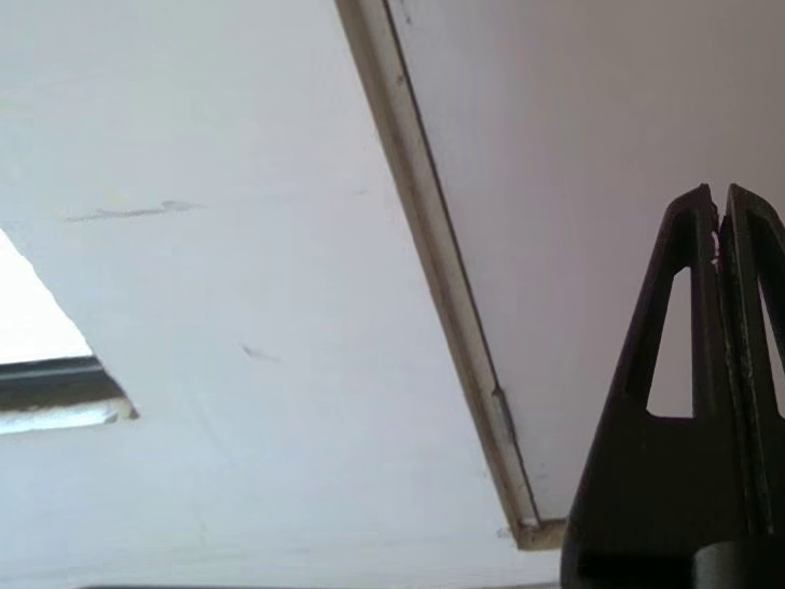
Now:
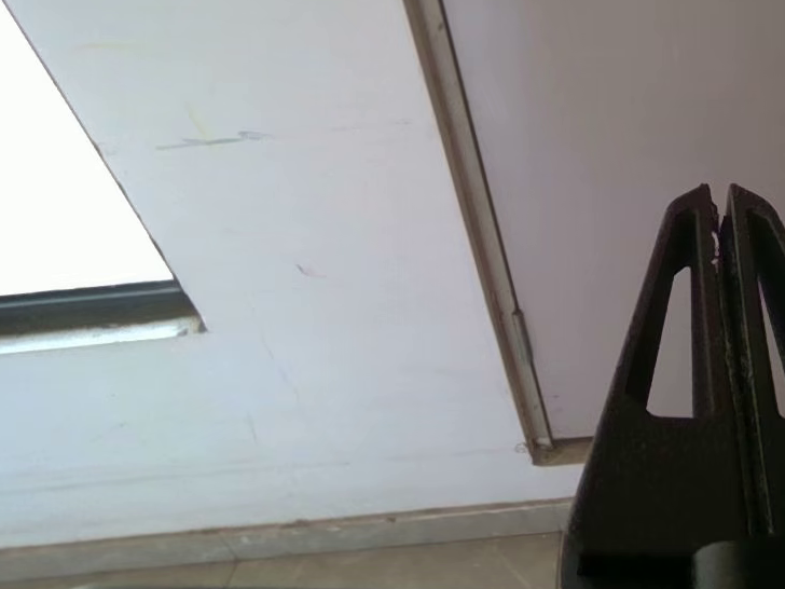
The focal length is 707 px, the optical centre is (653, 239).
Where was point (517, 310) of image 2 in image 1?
[497, 389]
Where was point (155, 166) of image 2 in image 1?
[65, 239]
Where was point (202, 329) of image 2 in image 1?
[133, 415]
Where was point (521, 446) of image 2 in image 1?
[503, 531]
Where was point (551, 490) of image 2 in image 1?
[539, 574]
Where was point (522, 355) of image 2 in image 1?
[503, 435]
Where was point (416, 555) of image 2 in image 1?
out of view
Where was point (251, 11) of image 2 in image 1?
[169, 63]
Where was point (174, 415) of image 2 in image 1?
[107, 505]
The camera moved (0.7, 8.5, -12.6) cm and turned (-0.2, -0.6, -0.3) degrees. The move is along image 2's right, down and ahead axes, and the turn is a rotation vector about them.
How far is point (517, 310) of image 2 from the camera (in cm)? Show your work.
Match in image 1: (497, 389)
Lens distortion: small
Corrected for the turn = (497, 389) rotated by (0.2, 0.6, 0.3) degrees = (504, 385)
Parallax in y = 385 - 310 = 75 px
Pixels from centre = 385 - 239 = 146 px
Depth = (focal length * move down - pixels from centre * move ahead) / parallax = (707 * 8.5 - 146 * (-12.6)) / 75 = (6009.5 - (-1839.6)) / 75 = 7849.1 / 75 = 104.7 cm
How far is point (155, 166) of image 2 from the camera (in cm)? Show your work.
Match in image 1: (65, 239)
Lens distortion: small
Corrected for the turn = (65, 239) rotated by (0.2, 0.6, 0.3) degrees = (77, 234)
Parallax in x = 77 - 155 = -78 px
Pixels from centre = 77 - 653 = -576 px
Depth = (focal length * move right - pixels from centre * move ahead) / parallax = (707 * 0.7 - (-576) * (-12.6)) / (-78) = (494.9 - 7257.6) / (-78) = -6762.7 / (-78) = 86.7 cm
